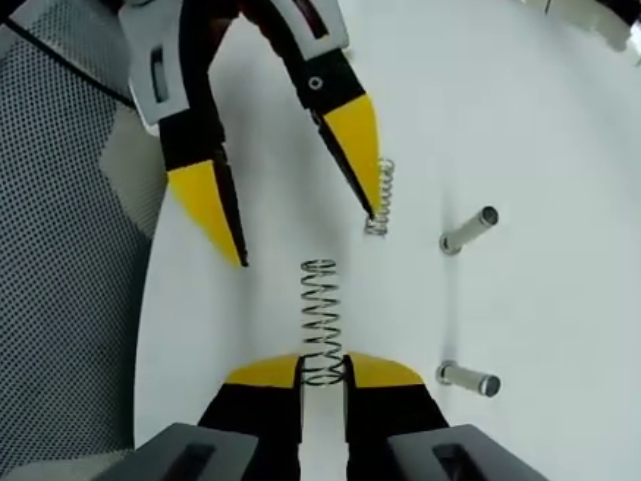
- Relative to the camera, is the surface at (242, 374) farther off than the surface at (302, 211)? (yes/no)
= No
- Could you estimate how far the white tabletop at (565, 93) is from the camera (cm)? Digits only.
= 25.4
- Which of the surface at (197, 461) or the surface at (464, 122) is the shorter distance from the camera?
= surface at (197, 461)
- Camera distance of the surface at (297, 112) (cm)? Digits only.
= 23.6
- the depth at the surface at (401, 82) (cm)? Digits only.
= 24.6
